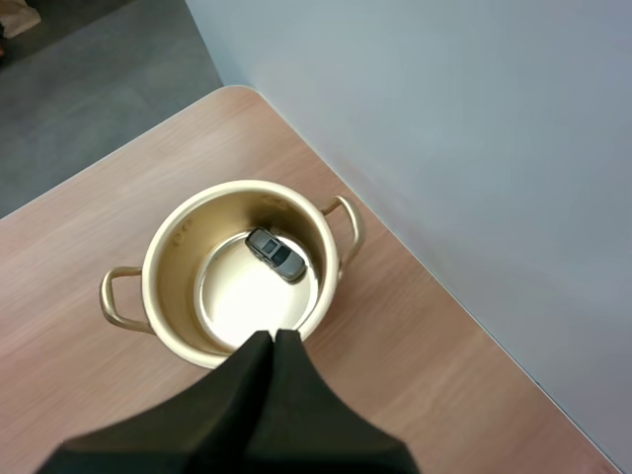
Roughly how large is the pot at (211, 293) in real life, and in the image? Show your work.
True size ~ 16.2 cm
Edge pixels: (184, 359), (271, 182)
Size in pixels = sqrt((271 - 184)**2 + (359 - 182)**2) = 197 px
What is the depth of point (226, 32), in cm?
43.8
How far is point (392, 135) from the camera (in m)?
0.266
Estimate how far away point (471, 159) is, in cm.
20.7
